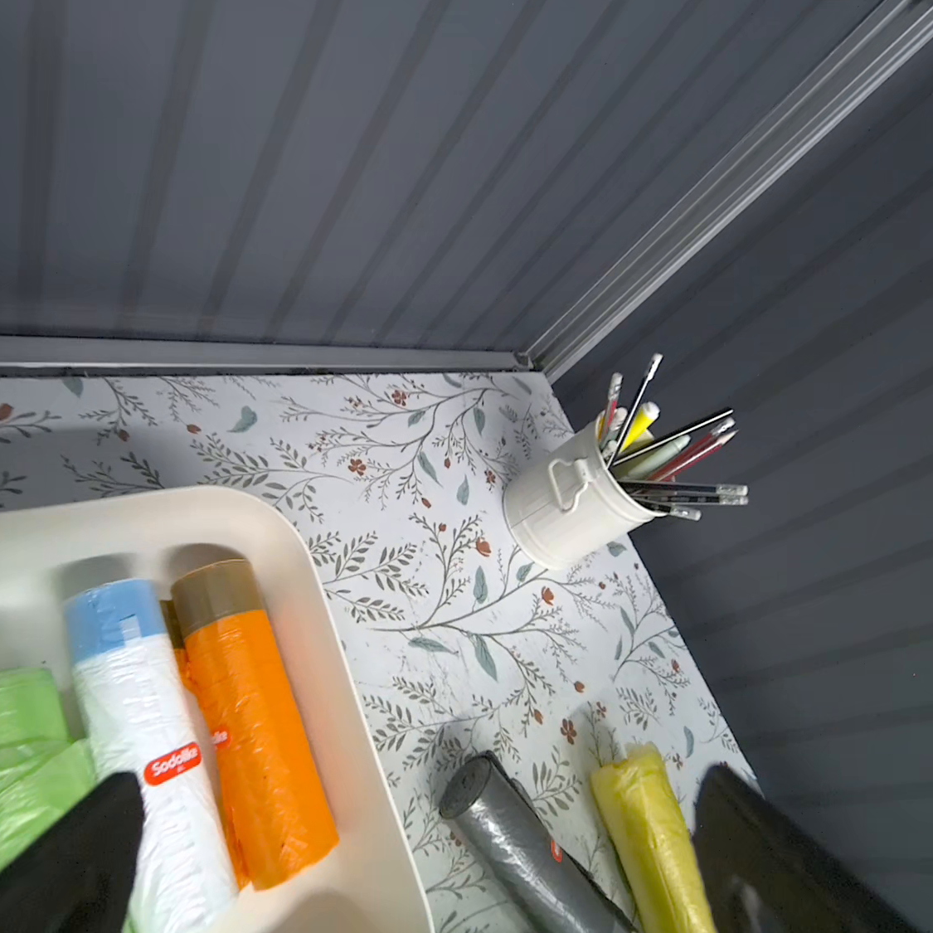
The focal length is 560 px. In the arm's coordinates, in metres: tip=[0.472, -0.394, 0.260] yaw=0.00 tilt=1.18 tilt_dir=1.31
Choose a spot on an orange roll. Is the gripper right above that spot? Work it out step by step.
Orange roll: pixel (274, 798)
Where the gripper would land: (159, 871)
Gap right in the picture ≈ 0.046 m
Gap up in the picture ≈ 0.029 m
Picture right, in the arm's axes = (cos(yaw), sin(yaw)) = (cos(0.00), sin(0.00)) = (1.000, 0.000)
Picture up, in the arm's axes = (-sin(yaw), cos(yaw)) = (0.000, 1.000)
Move = gap right × picture right + gap up × picture up = 0.046 × (1.000, 0.000) + 0.029 × (0.000, 1.000) = (0.046, 0.029) m
Target = tip + move = (0.472, -0.394) + (0.046, 0.029) = (0.518, -0.365) m
Distance to move = √(0.046² + 0.029²) = 0.054 m
Lined up (within 0.02 m)? 0.054 ≥ 0.02, so no
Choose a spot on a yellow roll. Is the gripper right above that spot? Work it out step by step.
Yellow roll: pixel (634, 794)
Where the gripper would land: (159, 871)
Gap right in the picture ≈ 0.306 m
Gap up in the picture ≈ 0.052 m
Picture right, in the arm's axes = (cos(yaw), sin(yaw)) = (cos(0.00), sin(0.00)) = (1.000, 0.000)
Picture up, in the arm's axes = (-sin(yaw), cos(yaw)) = (0.000, 1.000)
Move = gap right × picture right + gap up × picture up = 0.306 × (1.000, 0.000) + 0.052 × (0.000, 1.000) = (0.306, 0.052) m
Target = tip + move = (0.472, -0.394) + (0.306, 0.052) = (0.778, -0.342) m
Distance to move = √(0.306² + 0.052²) = 0.310 m
Lined up (within 0.02 m)? 0.310 ≥ 0.02, so no
